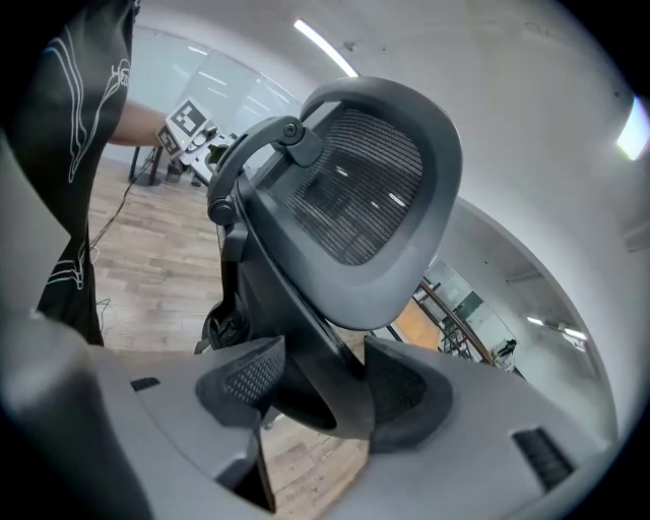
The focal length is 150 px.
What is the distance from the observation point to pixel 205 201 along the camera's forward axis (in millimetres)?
2235

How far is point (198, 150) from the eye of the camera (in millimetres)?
207
